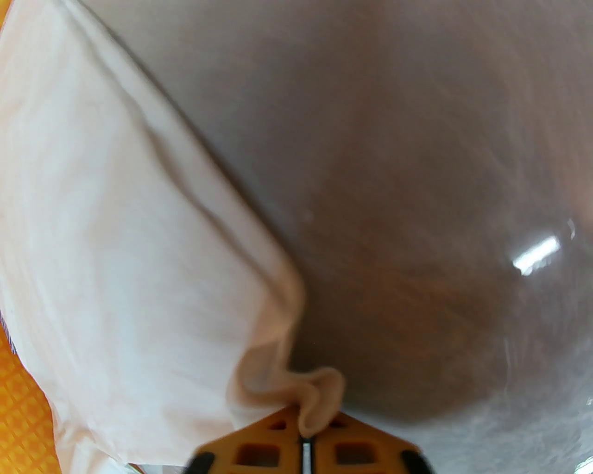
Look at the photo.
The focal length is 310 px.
How far off is the cloth @ (115, 255) from whoever took this picture, in inches? No need to be exact. Number only.
4
Which of pixel (320, 409) or pixel (486, 309) is the shorter distance from the camera?
pixel (486, 309)
Pixel (55, 176) and pixel (214, 318): which is further from the camera?
pixel (55, 176)
what is distance between pixel (186, 42) and the cloth @ (115, 255)
(Unit: inches) No need to be exact. Number only.
3
